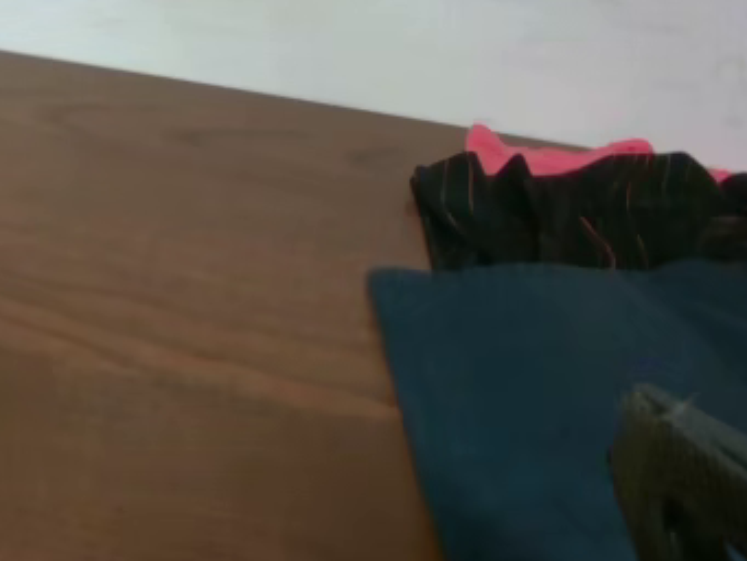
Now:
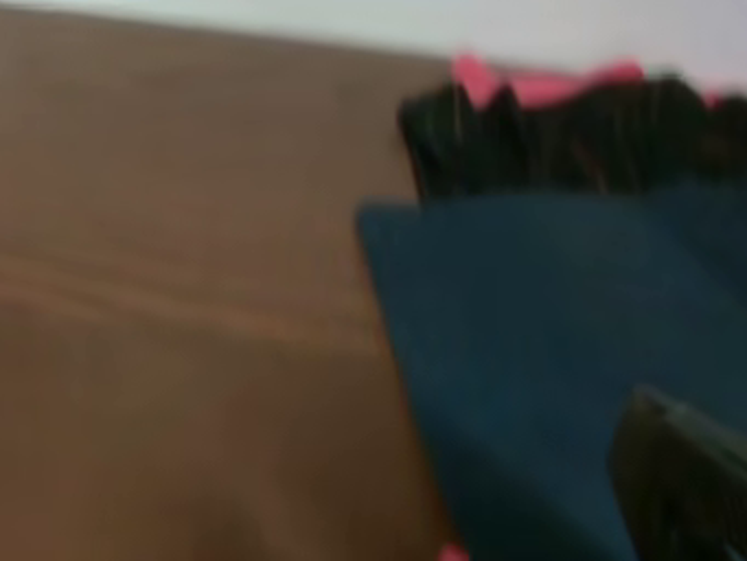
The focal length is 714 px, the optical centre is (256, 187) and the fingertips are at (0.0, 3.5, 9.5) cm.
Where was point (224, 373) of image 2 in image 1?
[233, 431]
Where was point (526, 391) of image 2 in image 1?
[536, 463]
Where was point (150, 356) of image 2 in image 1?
[159, 410]
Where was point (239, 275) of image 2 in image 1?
[251, 332]
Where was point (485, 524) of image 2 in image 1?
out of view
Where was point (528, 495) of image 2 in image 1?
out of view
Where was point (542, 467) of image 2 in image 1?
[551, 543]
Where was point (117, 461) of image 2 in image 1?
[123, 516]
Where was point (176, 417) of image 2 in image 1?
[184, 474]
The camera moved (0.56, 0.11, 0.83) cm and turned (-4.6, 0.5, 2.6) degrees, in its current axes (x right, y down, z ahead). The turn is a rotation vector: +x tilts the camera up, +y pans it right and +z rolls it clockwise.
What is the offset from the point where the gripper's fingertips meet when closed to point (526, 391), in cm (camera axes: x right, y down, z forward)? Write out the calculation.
Match in image 1: (536, 463)
Lens distortion: small
Corrected for the turn = (536, 463) rotated by (4.6, -0.5, -2.6) degrees = (532, 386)
Shift in x = 532 - 526 = 6 px, too small to triangulate
Depth: about 29.5 cm
Right of the camera: about 11.3 cm
Down from the camera: about 8.5 cm
Offset = (right, down, depth) - fingertips = (11.3, 8.5, 29.5) - (0.0, 3.5, 9.5) = (11.3, 5.0, 20.0) cm
Would closing now pinch that exact spot? no
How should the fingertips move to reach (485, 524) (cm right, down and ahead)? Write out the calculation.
Match in image 1: out of view, so can't triangulate
Depth: about 24.6 cm
Right of the camera = (x - centre x) * depth / focal length = (485 - 256) * 24.6 / 714 = 7.9 cm
Down from the camera = (y - centre y) * depth / focal length = (524 - 187) * 24.6 / 714 = 11.6 cm
Offset = (right, down, depth) - fingertips = (7.9, 11.6, 24.6) - (0.0, 3.5, 9.5) = (7.9, 8.1, 15.1) cm
Would closing now pinch that exact spot? no
